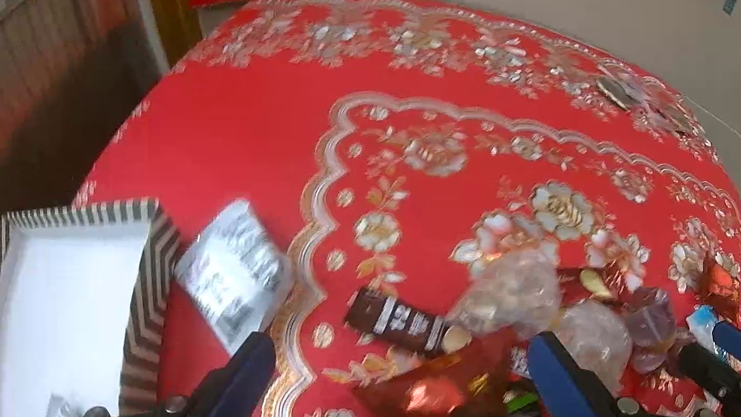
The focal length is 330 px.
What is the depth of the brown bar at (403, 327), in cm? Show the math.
True size ≈ 2.2 cm
Edge pixels: (396, 345), (412, 306)
Size in the image = √((412 − 396)² + (345 − 306)²) = 42 px
Distance from the camera = focal length × true size ÷ size in the image = 330 × 2.2 ÷ 42 = 17.3 cm
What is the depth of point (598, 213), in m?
0.234
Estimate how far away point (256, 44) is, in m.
0.305
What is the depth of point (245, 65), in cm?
28.0
